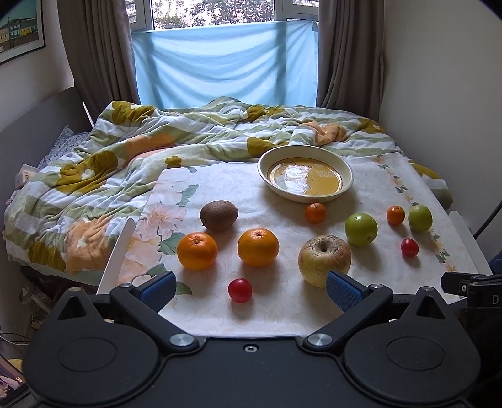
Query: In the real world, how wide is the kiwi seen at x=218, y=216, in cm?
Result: 6.2 cm
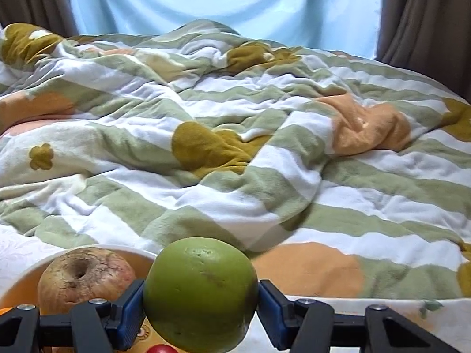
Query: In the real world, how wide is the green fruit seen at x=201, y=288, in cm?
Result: 4.3 cm
